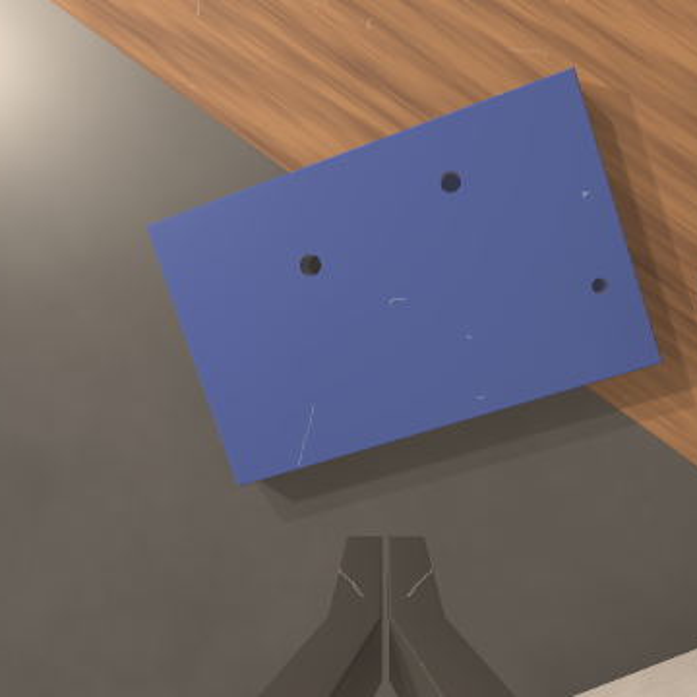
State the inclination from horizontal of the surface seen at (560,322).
0 degrees.
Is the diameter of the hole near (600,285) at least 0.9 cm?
No.
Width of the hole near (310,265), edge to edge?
0.7 cm.
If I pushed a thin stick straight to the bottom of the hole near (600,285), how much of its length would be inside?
0.9 cm.
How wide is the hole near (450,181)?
0.6 cm.
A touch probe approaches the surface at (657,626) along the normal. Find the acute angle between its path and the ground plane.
90 degrees.
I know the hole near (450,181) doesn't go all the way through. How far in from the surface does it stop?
0.8 cm.
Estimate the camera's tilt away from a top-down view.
13 degrees.
